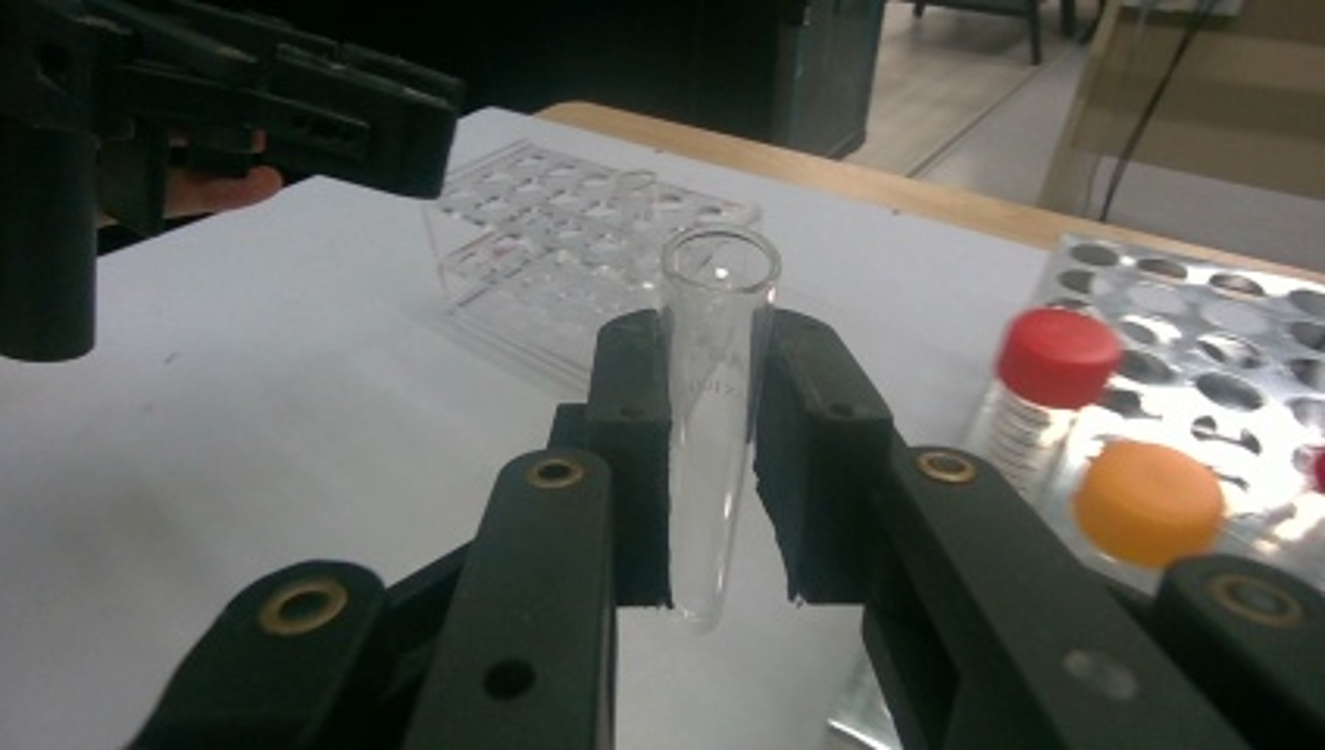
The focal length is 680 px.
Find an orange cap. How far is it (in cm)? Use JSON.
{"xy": [1148, 501], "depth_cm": 11.0}
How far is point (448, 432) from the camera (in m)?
0.31
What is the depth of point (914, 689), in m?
0.07
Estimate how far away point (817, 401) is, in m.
0.08
